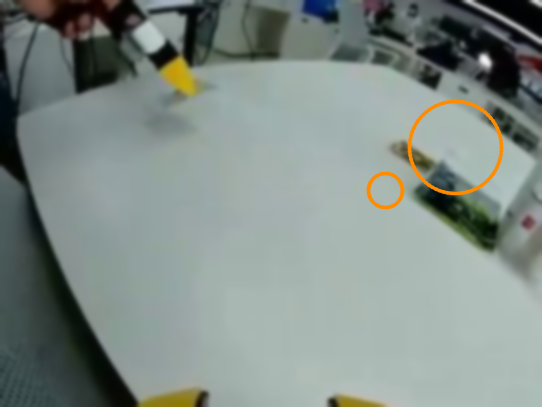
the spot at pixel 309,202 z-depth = 27.6 cm
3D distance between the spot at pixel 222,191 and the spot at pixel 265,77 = 37.2 cm
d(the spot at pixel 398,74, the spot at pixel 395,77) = 10.1 cm
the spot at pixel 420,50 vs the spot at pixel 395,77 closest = the spot at pixel 395,77
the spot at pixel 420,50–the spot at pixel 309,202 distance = 256.2 cm
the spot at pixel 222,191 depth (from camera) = 26.5 cm
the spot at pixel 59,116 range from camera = 34.5 cm
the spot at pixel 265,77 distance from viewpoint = 55.6 cm
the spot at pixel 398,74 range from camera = 98.9 cm
